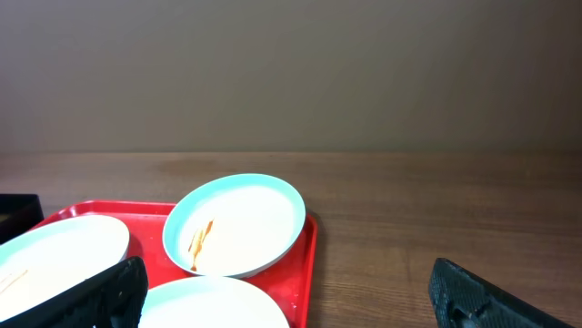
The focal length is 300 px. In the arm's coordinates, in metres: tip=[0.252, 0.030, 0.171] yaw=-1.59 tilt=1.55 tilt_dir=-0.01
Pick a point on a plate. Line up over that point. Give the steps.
Plate: pixel (201, 302)
Where the gripper would land: below the image
Offset right in the image ≈ -0.100 m
Offset up in the image ≈ 0.131 m
Image right, in the arm's axes = (cos(yaw), sin(yaw)) = (cos(-1.59), sin(-1.59)) = (-0.019, -1.000)
Image up, in the arm's axes = (-sin(yaw), cos(yaw)) = (1.000, -0.019)
Move = offset right × image right + offset up × image up = -0.100 × (-0.019, -1.000) + 0.131 × (1.000, -0.019) = (0.133, 0.098) m
New position = tip + move = (0.252, 0.030) + (0.133, 0.098) = (0.385, 0.128) m
Length of the move = √(0.133² + 0.098²) = 0.165 m
Lined up to begin with (within 0.02 m)? 0.165 ≥ 0.02, so no
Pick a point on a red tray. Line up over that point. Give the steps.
Red tray: pixel (284, 281)
Where the gripper would land: below the image
Offset right in the image ≈ -0.018 m
Offset up in the image ≈ 0.162 m
Image right, in the arm's axes = (cos(yaw), sin(yaw)) = (cos(-1.59), sin(-1.59)) = (-0.019, -1.000)
Image up, in the arm's axes = (-sin(yaw), cos(yaw)) = (1.000, -0.019)
Move = offset right × image right + offset up × image up = -0.018 × (-0.019, -1.000) + 0.162 × (1.000, -0.019) = (0.162, 0.015) m
New position = tip + move = (0.252, 0.030) + (0.162, 0.015) = (0.414, 0.045) m
Length of the move = √(0.162² + 0.015²) = 0.163 m
Lined up to begin with (within 0.02 m)? 0.163 ≥ 0.02, so no
